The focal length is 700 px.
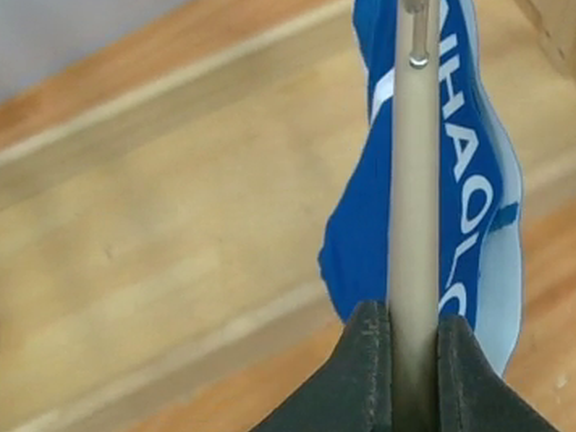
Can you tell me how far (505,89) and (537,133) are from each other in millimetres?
51

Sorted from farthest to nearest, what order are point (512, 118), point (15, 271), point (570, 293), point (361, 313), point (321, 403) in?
point (15, 271)
point (512, 118)
point (570, 293)
point (361, 313)
point (321, 403)

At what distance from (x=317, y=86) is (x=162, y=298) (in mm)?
220

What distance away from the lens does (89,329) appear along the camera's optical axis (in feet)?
1.88

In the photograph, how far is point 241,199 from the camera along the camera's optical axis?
589 mm

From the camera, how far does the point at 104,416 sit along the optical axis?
507 millimetres

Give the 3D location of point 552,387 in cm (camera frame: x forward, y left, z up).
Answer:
(46.6, -18.6, -12.1)

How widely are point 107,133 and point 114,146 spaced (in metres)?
0.01

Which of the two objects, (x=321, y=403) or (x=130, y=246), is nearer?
(x=321, y=403)

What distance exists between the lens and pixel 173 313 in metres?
0.56

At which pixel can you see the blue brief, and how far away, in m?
(473, 115), 0.209 m

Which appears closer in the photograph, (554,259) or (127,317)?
(554,259)

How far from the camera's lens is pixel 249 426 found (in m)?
0.51

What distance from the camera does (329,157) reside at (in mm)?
586

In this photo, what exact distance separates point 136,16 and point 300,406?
0.66 metres

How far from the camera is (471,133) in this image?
8.27 inches

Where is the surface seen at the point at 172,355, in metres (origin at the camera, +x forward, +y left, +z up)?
(0.495, 0.075, -0.095)

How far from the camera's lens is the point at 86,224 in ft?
2.02

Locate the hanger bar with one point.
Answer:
(416, 164)
